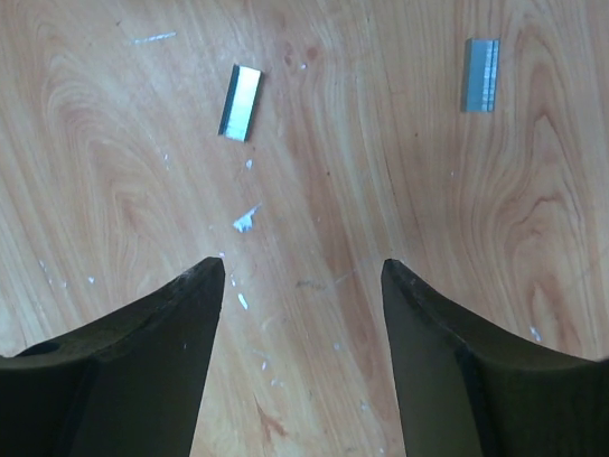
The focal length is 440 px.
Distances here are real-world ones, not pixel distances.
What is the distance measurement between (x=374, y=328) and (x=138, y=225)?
131 millimetres

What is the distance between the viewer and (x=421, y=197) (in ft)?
0.682

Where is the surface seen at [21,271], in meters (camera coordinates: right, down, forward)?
(-0.146, 0.022, 0.229)

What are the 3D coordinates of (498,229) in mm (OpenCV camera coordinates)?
(95, 0, 210)

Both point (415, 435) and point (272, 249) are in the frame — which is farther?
point (272, 249)

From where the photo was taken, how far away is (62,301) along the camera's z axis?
9.15 inches

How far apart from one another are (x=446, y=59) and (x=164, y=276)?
0.172 meters

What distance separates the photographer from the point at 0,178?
217mm

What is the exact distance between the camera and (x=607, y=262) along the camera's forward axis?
0.211 meters

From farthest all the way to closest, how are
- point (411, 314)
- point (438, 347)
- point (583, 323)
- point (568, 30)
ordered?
1. point (583, 323)
2. point (568, 30)
3. point (411, 314)
4. point (438, 347)

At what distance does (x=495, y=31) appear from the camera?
0.613 ft

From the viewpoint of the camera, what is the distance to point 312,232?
21.5 centimetres

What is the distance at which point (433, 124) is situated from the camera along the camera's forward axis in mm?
199

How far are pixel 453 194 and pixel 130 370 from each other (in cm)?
16.9

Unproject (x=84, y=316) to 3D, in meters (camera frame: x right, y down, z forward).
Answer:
(-0.116, 0.046, 0.234)

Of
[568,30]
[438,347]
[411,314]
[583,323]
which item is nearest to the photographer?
[438,347]

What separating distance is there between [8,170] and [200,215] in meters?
0.097

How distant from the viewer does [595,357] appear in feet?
0.737

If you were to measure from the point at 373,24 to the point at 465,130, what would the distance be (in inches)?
2.52

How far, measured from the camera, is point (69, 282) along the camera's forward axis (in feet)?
0.753

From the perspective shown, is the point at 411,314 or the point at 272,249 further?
the point at 272,249

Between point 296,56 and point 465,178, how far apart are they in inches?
3.84

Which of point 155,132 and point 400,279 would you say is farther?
point 155,132
